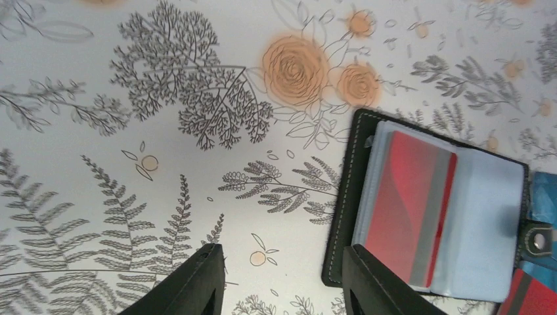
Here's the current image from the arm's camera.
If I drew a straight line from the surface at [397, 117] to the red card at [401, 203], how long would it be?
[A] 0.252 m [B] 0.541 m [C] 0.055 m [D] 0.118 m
C
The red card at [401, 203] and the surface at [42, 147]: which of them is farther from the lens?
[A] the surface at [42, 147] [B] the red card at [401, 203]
B
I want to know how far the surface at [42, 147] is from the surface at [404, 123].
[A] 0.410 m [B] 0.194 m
B
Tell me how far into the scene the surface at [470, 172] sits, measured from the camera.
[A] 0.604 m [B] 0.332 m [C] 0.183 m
C
